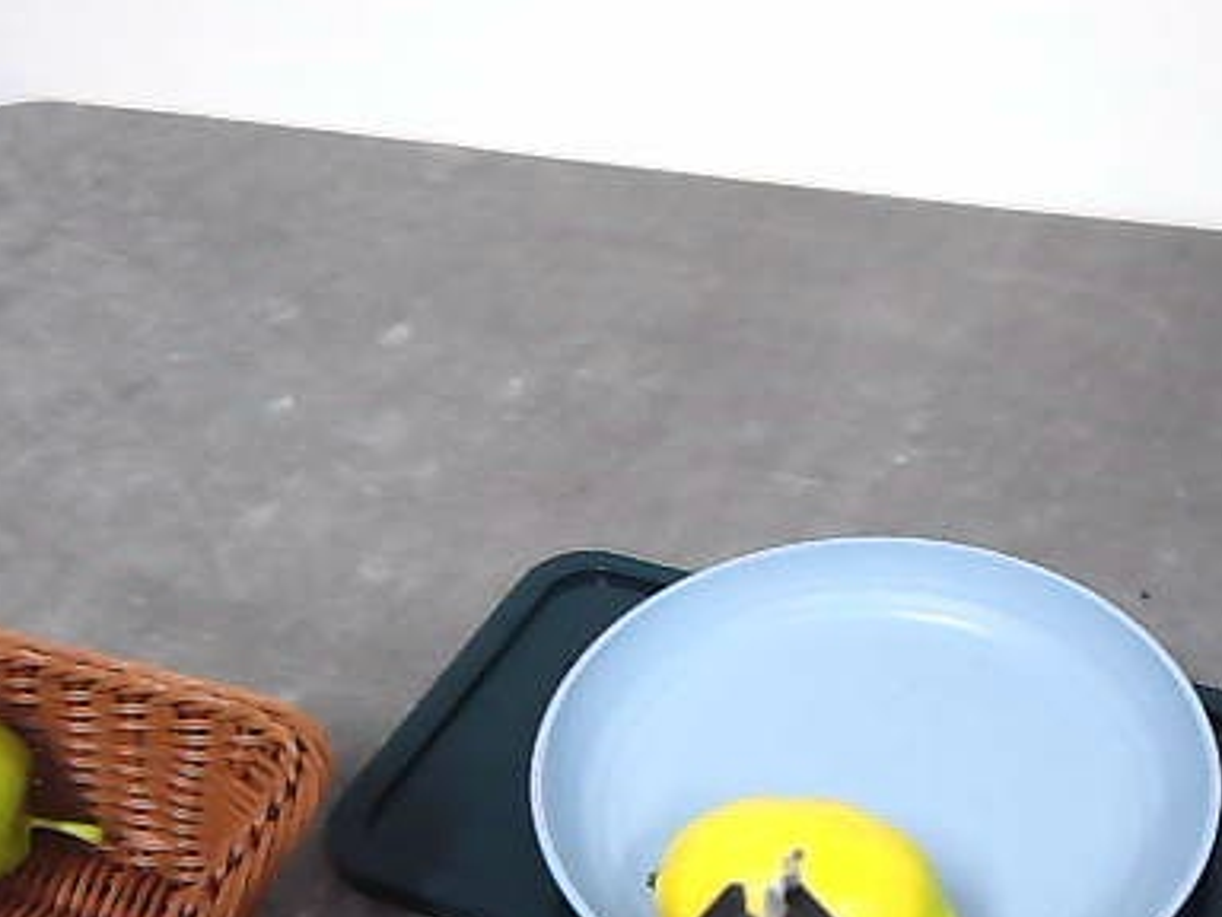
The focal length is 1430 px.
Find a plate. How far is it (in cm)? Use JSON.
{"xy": [934, 682], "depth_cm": 46.3}
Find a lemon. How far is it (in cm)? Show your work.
Location: (870, 874)
Endpoints: (666, 852), (955, 913)
Span in the image = √((955 - 666)² + (913 - 852)²) = 295 px
Real span ≈ 7.5 cm
Depth = focal length · real span / span in the image = 1430 · 7.5 / 295 = 36.4 cm
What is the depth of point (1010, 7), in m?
0.677
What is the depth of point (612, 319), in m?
0.680
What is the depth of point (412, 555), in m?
0.555
